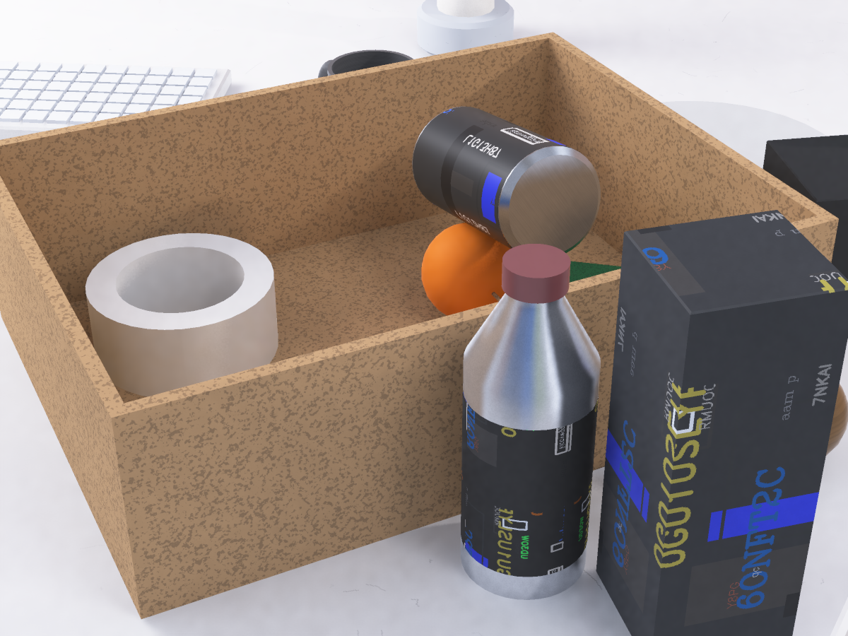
### camera distance: the bottle at pixel (x=528, y=433) less than the can at pixel (x=506, y=179)?
yep

### Camera distance of the spot at (x=721, y=128)? A rough figure will do.
It's about 1127 mm away.

### Say the depth of the spot at (x=447, y=49). A rough figure will do.
Its depth is about 1261 mm.

### When you look at this picture and think about how far things are from the camera, which would you say is nearer, the spot at (x=385, y=115) or the spot at (x=165, y=432)?
The closer one is the spot at (x=165, y=432).

